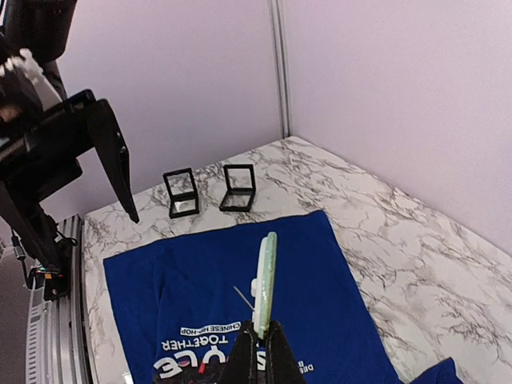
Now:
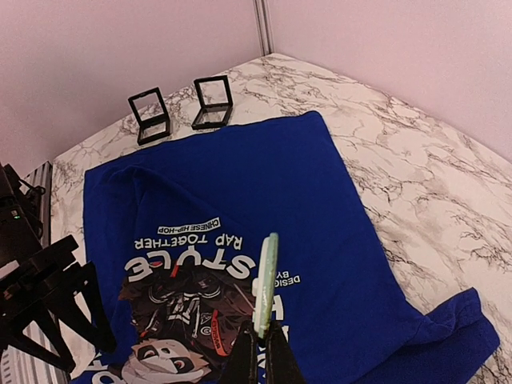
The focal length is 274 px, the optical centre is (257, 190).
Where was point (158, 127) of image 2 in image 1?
[187, 203]
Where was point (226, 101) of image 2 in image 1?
[250, 186]
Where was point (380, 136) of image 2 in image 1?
[382, 228]
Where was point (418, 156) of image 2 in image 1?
[413, 246]
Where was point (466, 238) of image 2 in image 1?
[447, 317]
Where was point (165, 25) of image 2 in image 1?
[197, 104]
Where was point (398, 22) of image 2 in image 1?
[404, 122]
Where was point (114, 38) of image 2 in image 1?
[151, 111]
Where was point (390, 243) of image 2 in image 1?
[382, 322]
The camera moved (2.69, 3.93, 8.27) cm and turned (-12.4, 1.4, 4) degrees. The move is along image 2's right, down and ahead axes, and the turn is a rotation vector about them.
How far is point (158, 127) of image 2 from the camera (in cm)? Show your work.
Match in image 1: (187, 203)
Lens distortion: too large to triangulate
Depth ≈ 54.2 cm
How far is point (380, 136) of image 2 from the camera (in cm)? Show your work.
Match in image 1: (382, 228)
Lens distortion: too large to triangulate
Depth ≈ 41.8 cm
